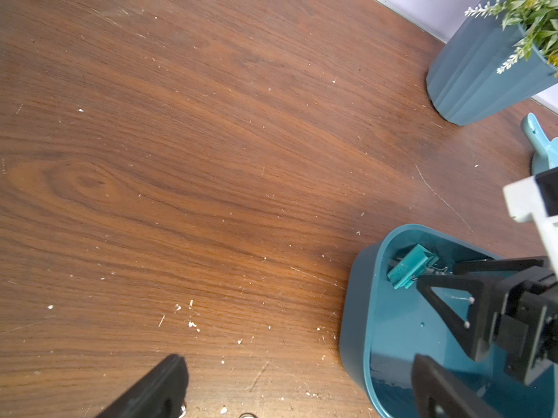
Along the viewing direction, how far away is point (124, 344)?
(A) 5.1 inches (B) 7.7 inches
B

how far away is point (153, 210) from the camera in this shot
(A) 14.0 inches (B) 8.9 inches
B

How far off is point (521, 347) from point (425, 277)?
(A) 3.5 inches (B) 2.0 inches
A

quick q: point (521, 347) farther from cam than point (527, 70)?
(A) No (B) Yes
A

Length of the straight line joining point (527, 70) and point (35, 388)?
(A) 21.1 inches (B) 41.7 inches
A

